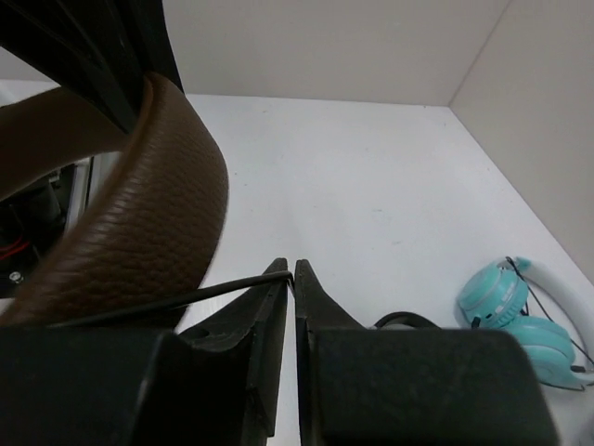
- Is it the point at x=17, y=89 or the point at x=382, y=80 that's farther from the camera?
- The point at x=382, y=80.
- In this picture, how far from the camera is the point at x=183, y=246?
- About 79 millimeters.
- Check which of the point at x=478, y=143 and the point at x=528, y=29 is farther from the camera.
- The point at x=478, y=143.
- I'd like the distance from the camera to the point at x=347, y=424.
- About 29 millimeters.
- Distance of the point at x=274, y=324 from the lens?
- About 82 millimeters.
